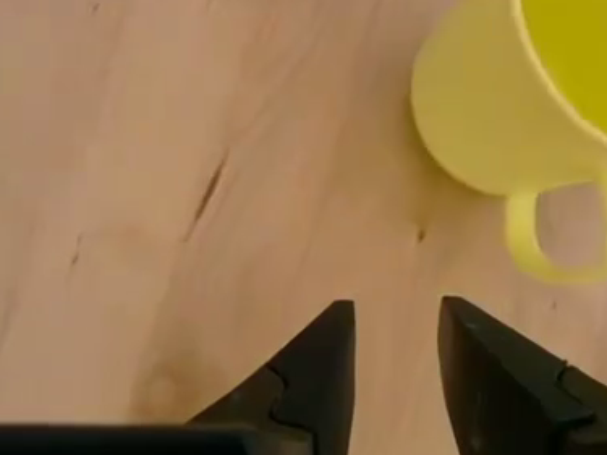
Forward gap along the gripper's axis between gripper tips and the yellow-green mug at pixel (586, 70)? Answer in cm. Number only.

11.8

What planar move lines the claw up with the yellow-green mug at pixel (586, 70), no forward motion? Answer in cm. Number only. Count right and down as positive.

+8.7, -4.7

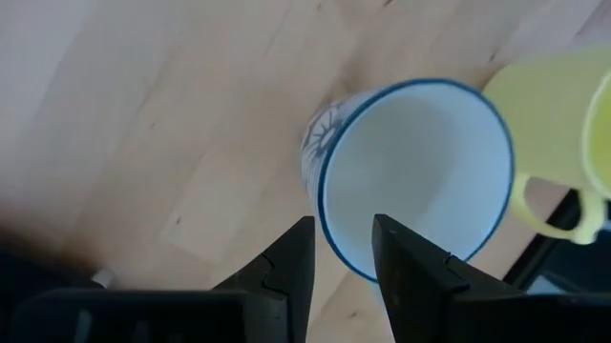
Forward gap along the gripper's axis between gripper tips and the white mug at pixel (369, 137)? Answer in cm. Number only.

12.1

What planar move lines the claw up with the white mug at pixel (369, 137), no forward motion? Answer in cm. Number only. Count right and down as positive.

+3.3, -0.5

